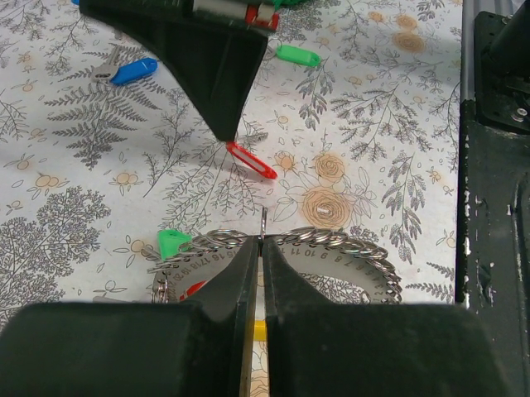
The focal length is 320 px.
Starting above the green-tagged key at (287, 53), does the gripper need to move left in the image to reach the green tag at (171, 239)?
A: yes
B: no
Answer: A
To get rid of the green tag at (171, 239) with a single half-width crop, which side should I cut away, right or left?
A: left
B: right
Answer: A
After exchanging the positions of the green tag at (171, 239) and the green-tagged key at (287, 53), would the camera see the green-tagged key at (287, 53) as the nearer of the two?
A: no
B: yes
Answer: B
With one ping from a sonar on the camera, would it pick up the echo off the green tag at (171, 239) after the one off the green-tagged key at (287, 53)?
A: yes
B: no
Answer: B
